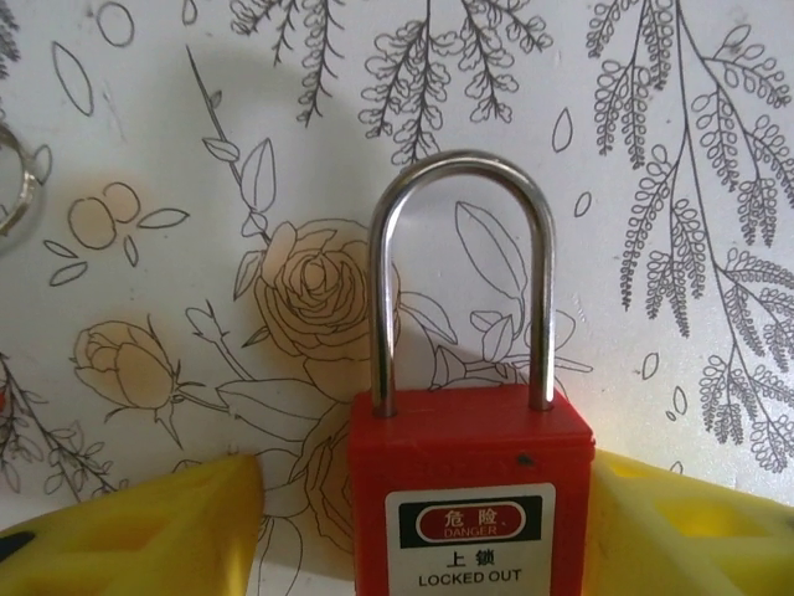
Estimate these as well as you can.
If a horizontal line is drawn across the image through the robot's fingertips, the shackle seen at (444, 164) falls above it.
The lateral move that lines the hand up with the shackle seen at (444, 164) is 0.5 cm to the right.
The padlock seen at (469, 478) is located 2.2 cm from the end effector's fingertips.
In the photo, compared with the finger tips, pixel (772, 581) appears lower.
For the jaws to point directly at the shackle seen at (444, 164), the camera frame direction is up.
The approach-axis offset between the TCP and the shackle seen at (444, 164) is 0.8 cm.
